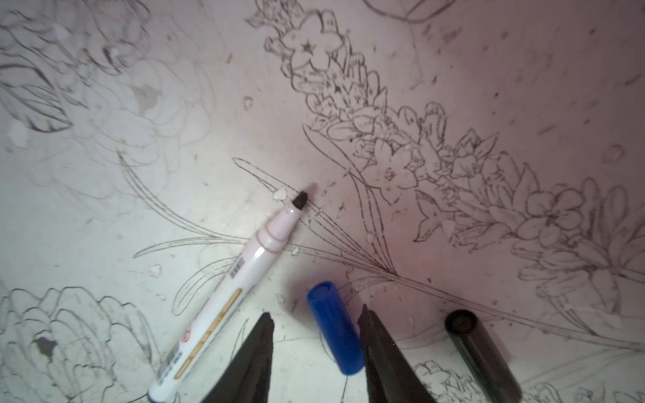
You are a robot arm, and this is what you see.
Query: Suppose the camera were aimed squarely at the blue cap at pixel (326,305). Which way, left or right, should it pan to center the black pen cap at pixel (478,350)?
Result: Right
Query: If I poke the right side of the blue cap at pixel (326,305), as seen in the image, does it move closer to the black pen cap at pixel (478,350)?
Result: No
